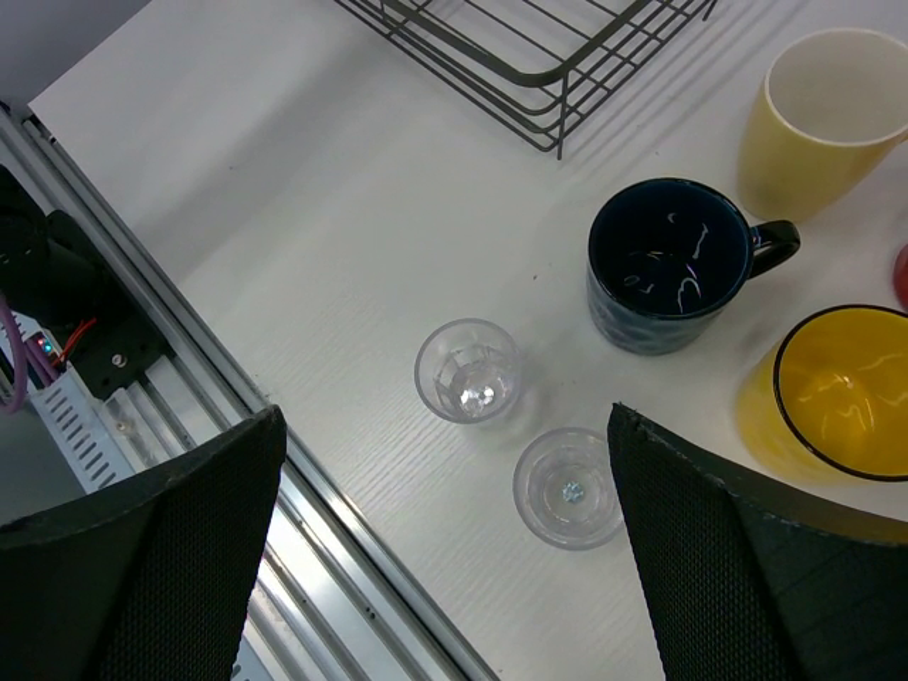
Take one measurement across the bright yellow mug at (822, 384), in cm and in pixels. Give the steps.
True size ≈ 8.6 cm
Edge pixels: (822, 311), (822, 480)
Size in the image = 480 - 311 = 169 px
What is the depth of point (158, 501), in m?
0.09
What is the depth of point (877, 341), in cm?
29.1
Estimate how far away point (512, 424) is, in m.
0.38
